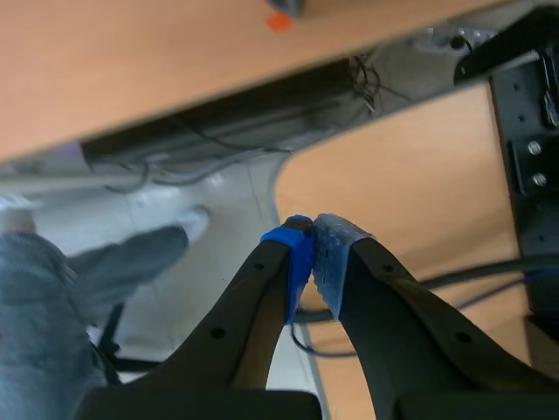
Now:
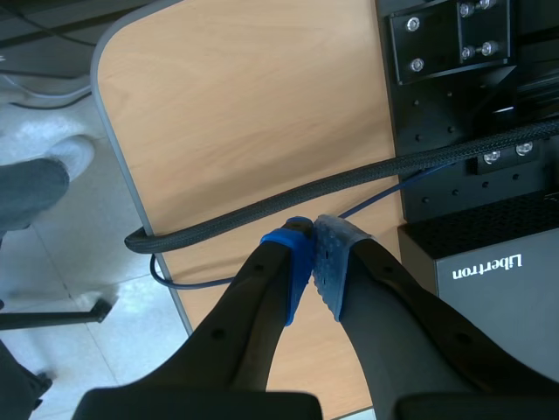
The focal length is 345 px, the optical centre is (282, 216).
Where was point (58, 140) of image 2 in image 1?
[183, 210]
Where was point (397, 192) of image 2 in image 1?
[522, 285]
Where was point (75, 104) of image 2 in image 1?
[198, 181]
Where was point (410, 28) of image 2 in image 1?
[532, 152]
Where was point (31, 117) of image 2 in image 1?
[164, 191]
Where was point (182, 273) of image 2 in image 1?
[322, 343]
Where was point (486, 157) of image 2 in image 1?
out of view
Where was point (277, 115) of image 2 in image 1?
[411, 217]
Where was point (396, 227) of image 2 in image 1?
[521, 316]
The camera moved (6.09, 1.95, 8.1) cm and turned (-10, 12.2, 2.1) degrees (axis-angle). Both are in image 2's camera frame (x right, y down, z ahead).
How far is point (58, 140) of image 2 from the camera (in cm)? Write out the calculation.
In image 1: (183, 210)
Lens distortion: small
Corrected for the turn = (183, 210) rotated by (10, -12.2, -2.1) degrees = (93, 151)
Shift in x = 93 − 58 = 35 px
Pixels from centre = 93 − 282 = -189 px
Depth = (focal length × move right − pixels from centre × move ahead) ÷ shift = (345 × 6.09 − (-189) × 8.1) ÷ 35 = (2101.05 − (-1530.9)) ÷ 35 = 3631.95 ÷ 35 = 103.8 cm
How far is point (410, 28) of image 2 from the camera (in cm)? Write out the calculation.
In image 1: (532, 152)
Lens distortion: small
Corrected for the turn = (532, 152) rotated by (10, -12.2, -2.1) degrees = (439, 91)
Shift in y = 91 − 28 = 63 px
Pixels from centre = 91 − 216 = -125 px
Depth = (focal length × move down − pixels from centre × move ahead) ÷ shift = (345 × 1.95 − (-125) × 8.1) ÷ 63 = (672.75 − (-1012.5)) ÷ 63 = 1685.25 ÷ 63 = 26.8 cm
